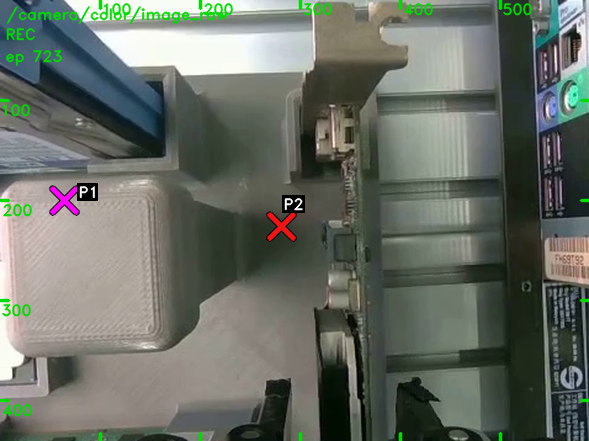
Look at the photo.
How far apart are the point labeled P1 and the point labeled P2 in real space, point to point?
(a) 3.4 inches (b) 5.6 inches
b
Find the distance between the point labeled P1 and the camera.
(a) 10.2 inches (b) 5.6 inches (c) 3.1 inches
c
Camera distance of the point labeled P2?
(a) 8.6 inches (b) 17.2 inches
a
